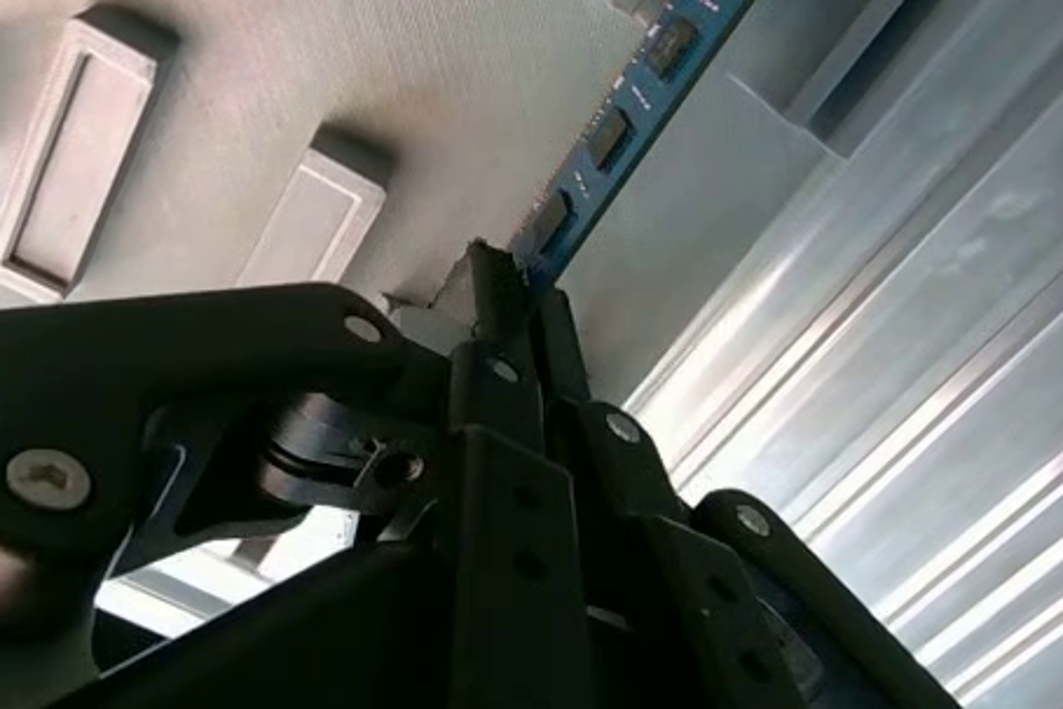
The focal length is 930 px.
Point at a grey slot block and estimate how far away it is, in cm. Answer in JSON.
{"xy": [113, 54], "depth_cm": 16.6}
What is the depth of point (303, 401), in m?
0.11
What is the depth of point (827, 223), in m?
0.20
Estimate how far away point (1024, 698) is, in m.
0.27
